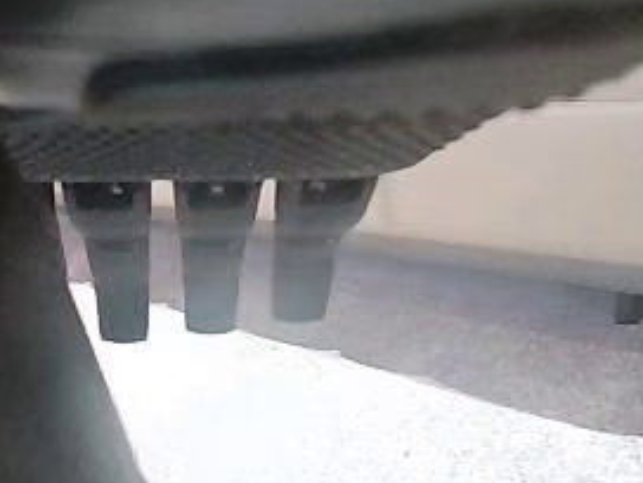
Does the point at column 117, row 138 fall at a range of less than 0.057m from the camera?
no

depth from camera for the point at column 585, row 349
Measure in metres. A rough figure will do. Number only.
0.75

Compare the depth of the point at column 244, row 58 and the point at column 282, row 441; which is closer to the camera?
point at column 244, row 58

Between the point at column 67, row 372 and the point at column 367, row 152, what's closest to the camera?
point at column 67, row 372

